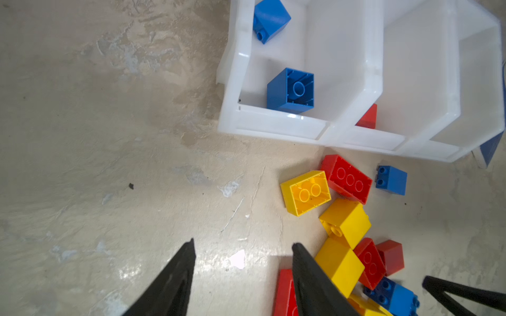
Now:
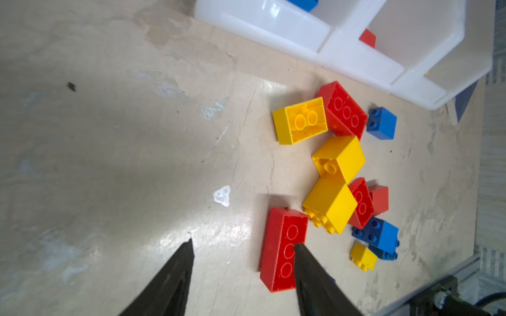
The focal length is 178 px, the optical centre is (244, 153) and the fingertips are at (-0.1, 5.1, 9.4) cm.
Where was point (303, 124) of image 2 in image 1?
[307, 196]
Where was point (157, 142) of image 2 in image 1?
[187, 219]
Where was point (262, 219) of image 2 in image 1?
[273, 278]
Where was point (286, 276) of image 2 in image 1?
out of view
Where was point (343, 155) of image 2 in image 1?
[346, 222]
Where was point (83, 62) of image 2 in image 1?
[139, 167]
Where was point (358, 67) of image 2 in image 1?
[357, 143]
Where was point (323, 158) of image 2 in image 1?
[328, 223]
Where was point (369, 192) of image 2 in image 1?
[379, 252]
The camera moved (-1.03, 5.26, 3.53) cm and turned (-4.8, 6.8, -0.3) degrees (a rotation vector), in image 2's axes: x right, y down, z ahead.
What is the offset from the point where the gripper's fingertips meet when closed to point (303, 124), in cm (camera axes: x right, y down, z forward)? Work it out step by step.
In image 1: (307, 196)
Lens distortion: small, but non-square pixels can throw off triangulation
Depth ≈ 16.6 cm
Right of the camera ≈ 5.5 cm
Down from the camera ≈ -2.5 cm
From the fingertips = (right, down, depth) - fingertips = (5.5, -2.5, 16.6) - (-0.1, 5.1, 9.4) = (5.6, -7.6, 7.2) cm
Would the fingertips close on that exact spot? no
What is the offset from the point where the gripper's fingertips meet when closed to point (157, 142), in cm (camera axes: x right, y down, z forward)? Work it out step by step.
In image 1: (187, 219)
Lens distortion: small, but non-square pixels can throw off triangulation
Depth ≈ 13.1 cm
Right of the camera = (x - centre x) × depth / focal length = (157 - 244) × 13.1 / 178 = -6.4 cm
Down from the camera = (y - centre y) × depth / focal length = (142 - 153) × 13.1 / 178 = -0.8 cm
From the fingertips = (right, down, depth) - fingertips = (-6.4, -0.8, 13.1) - (-0.1, 5.1, 9.4) = (-6.3, -5.9, 3.7) cm
Would the fingertips close on that exact spot? no
